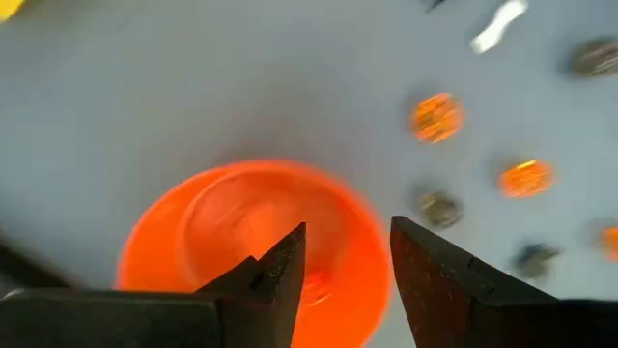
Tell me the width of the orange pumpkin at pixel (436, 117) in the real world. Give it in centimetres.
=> I'd put it at 2.6cm.
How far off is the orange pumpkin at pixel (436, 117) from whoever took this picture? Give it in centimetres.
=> Looks like 16.4cm.
